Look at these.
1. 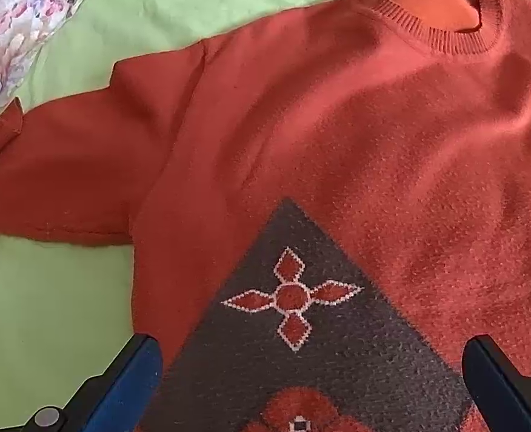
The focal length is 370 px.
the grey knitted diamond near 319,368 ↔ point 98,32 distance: 46.7 cm.
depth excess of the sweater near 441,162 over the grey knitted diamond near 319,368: 4.4 cm.
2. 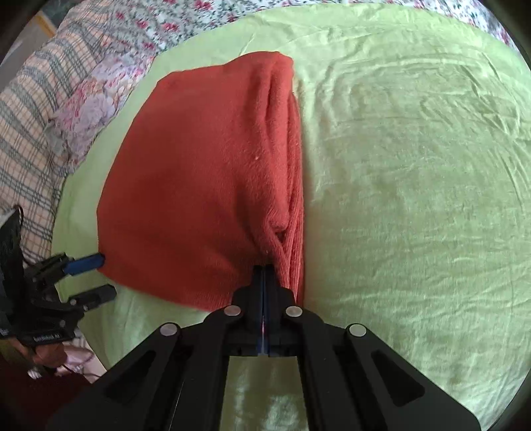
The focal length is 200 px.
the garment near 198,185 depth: 14.4 cm.
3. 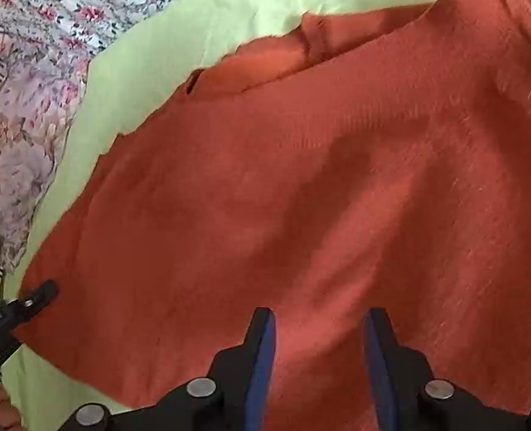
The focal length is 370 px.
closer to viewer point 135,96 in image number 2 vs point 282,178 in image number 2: Point 282,178 in image number 2.
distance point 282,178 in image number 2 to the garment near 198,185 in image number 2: 6.1 cm.
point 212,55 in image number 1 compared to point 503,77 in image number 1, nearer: Point 503,77 in image number 1.
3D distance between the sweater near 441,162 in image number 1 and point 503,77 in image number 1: 13.1 cm.
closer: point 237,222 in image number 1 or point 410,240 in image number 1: Point 410,240 in image number 1.
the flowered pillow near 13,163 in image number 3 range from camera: 63.8 cm.
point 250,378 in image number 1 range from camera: 19.3 cm.
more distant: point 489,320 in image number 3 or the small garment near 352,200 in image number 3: The small garment near 352,200 in image number 3.
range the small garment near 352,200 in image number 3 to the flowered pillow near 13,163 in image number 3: 73.9 cm.
